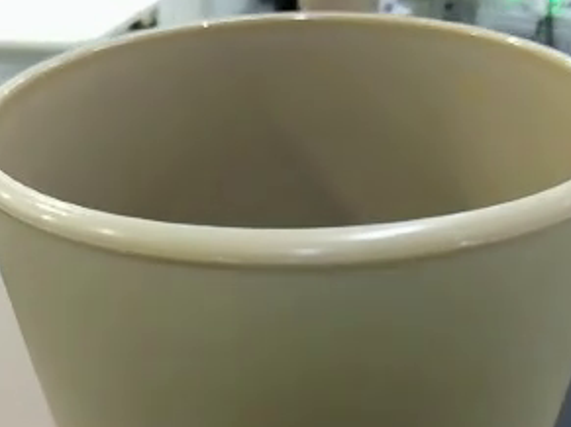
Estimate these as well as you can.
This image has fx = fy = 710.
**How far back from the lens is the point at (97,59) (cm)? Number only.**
10

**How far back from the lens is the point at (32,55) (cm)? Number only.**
115

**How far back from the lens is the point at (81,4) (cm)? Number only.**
130

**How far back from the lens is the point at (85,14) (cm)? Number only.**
124

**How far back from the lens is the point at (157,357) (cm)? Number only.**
6

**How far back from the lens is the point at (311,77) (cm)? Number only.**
12

